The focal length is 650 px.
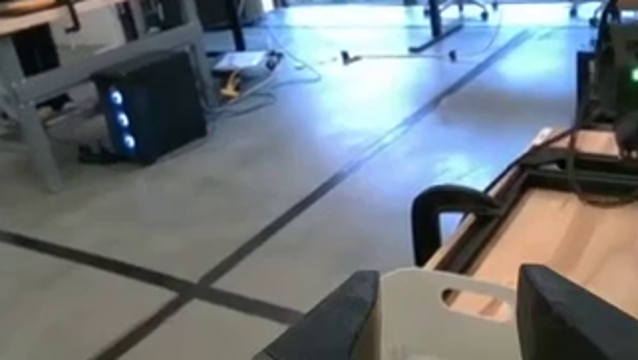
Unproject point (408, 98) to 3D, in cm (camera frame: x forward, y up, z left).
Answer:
(370.5, 47.1, -52.3)

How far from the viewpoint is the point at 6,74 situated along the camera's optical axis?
313.5 cm

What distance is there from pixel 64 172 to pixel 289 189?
1.396 meters

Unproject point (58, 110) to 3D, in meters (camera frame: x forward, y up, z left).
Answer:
(3.677, 0.380, 1.412)

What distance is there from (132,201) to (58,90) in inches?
28.68

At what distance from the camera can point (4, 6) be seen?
10.645ft

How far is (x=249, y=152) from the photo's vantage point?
132.79 inches

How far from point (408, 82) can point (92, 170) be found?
1884mm

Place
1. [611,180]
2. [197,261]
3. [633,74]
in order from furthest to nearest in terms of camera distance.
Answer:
[197,261] > [611,180] > [633,74]

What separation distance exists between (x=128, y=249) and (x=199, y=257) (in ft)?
1.120

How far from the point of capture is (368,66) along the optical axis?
444.7 centimetres

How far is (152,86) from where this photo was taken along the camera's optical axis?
336.9cm

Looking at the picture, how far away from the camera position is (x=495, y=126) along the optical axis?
314.1 centimetres

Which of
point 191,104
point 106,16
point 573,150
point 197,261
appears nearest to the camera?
point 573,150

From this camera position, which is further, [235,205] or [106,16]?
[106,16]

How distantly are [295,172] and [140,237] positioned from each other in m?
0.761

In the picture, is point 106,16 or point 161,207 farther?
point 106,16

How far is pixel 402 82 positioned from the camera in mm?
3995

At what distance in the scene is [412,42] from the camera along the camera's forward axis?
189.94 inches

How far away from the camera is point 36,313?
2.315 metres

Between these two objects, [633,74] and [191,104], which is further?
[191,104]

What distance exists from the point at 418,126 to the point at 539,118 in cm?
61.5

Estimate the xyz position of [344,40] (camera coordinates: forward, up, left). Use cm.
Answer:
(511.6, 110.0, -21.4)
